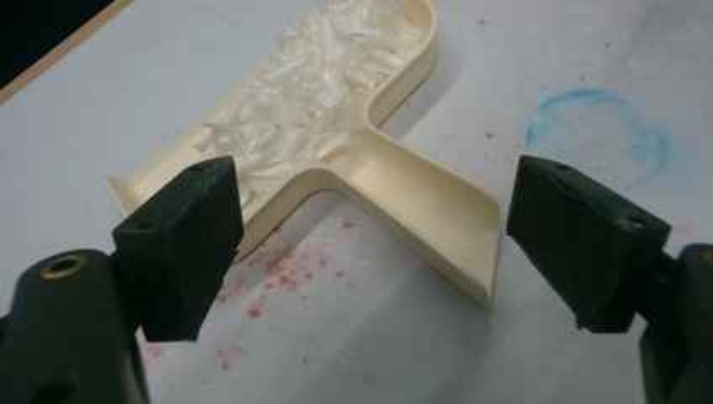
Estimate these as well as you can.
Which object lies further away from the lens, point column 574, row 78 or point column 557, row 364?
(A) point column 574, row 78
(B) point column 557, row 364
(A) point column 574, row 78
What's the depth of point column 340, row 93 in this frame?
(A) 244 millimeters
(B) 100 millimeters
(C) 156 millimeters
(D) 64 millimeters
(C) 156 millimeters
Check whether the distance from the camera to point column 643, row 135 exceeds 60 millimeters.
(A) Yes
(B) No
(A) Yes
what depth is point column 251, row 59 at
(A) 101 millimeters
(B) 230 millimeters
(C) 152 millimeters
(B) 230 millimeters
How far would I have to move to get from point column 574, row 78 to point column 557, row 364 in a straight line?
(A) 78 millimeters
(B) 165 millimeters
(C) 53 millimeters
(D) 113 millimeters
(D) 113 millimeters
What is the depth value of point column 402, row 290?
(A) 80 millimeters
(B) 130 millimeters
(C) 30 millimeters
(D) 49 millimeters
(B) 130 millimeters
